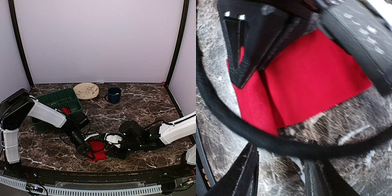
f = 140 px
What advance is still needed to bring the fingertips level with the flat sock near column 317, row 78?
A. 0.8 centimeters B. 6.9 centimeters C. 1.7 centimeters D. 3.4 centimeters
B.
How much do the fingers need to go left or right to get in line with the flat sock near column 317, row 78?
A. left by 3.3 centimeters B. right by 3.3 centimeters
B.
